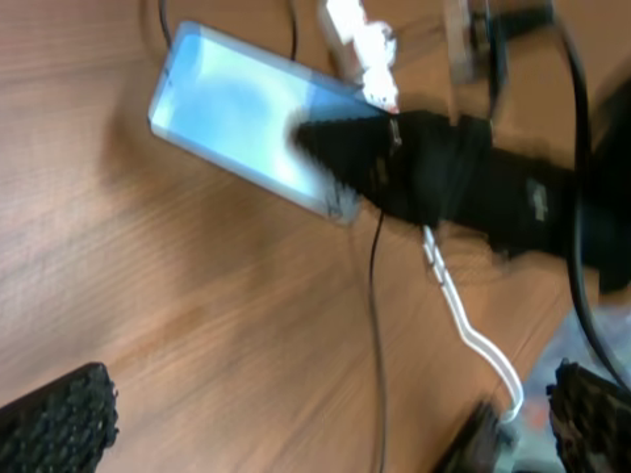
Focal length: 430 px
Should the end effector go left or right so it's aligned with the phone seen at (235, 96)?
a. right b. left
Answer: b. left
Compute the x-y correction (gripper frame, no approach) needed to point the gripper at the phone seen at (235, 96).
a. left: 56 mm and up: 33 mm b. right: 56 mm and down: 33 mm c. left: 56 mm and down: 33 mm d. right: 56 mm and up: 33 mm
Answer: a. left: 56 mm and up: 33 mm
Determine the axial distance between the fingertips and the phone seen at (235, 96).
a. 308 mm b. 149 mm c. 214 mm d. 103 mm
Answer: c. 214 mm
